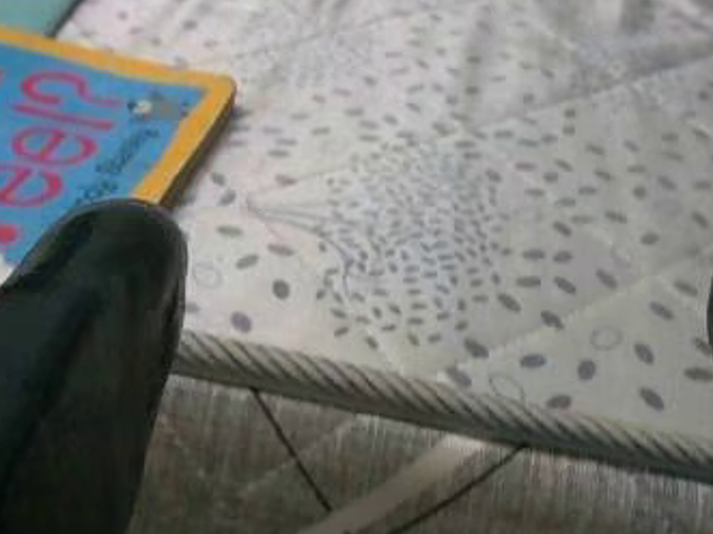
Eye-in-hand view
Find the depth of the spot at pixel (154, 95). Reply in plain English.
Along the camera's viewing axis, the spot at pixel (154, 95) is 33.5 centimetres out.
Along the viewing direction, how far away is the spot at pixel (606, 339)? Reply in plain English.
The depth of the spot at pixel (606, 339) is 27.2 centimetres.
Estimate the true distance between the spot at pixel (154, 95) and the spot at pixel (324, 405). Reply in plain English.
The distance from the spot at pixel (154, 95) to the spot at pixel (324, 405) is 15.3 centimetres.
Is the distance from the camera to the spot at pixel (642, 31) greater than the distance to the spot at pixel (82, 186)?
Yes.
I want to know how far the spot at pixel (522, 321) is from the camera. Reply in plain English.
Seen from the camera, the spot at pixel (522, 321) lies at a depth of 27.4 centimetres.
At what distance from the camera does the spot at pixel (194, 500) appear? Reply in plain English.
In camera coordinates, the spot at pixel (194, 500) has a depth of 25.2 centimetres.
